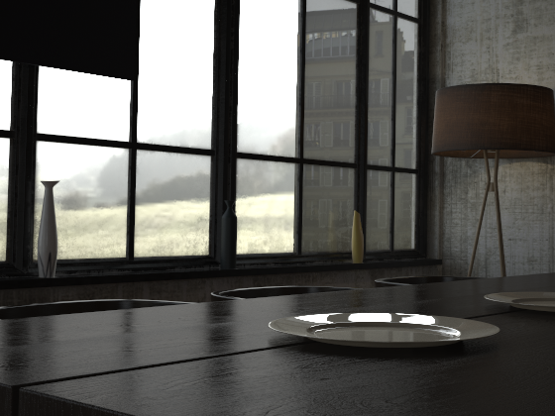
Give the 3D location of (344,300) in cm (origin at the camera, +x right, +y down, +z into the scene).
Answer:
(22, 30, 287)

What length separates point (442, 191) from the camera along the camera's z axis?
599 cm

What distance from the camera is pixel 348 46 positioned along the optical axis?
212 inches

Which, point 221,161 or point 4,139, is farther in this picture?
point 221,161

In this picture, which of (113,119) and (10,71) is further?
(113,119)

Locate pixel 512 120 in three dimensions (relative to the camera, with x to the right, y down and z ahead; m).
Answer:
(1.34, -0.50, 4.91)

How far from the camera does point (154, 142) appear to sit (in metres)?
4.30

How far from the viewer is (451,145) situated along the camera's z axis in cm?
505

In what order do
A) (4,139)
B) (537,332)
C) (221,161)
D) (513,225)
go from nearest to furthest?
(537,332) < (4,139) < (221,161) < (513,225)

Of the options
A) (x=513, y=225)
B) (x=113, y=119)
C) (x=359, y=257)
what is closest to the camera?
(x=113, y=119)

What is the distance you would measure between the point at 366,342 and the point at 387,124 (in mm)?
4035

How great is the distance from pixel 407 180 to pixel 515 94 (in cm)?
116

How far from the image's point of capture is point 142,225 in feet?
14.0

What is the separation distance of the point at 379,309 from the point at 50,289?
1717mm

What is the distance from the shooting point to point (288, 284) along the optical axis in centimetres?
486

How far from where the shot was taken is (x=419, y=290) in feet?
10.8

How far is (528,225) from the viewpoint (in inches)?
218

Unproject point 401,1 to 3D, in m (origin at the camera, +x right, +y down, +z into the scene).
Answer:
(0.83, -1.39, 5.81)

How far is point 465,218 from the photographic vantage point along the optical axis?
5.87 metres

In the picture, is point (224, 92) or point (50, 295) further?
point (224, 92)

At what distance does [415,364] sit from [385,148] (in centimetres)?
413

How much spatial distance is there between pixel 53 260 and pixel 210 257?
101 cm

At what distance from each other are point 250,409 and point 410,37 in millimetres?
4952
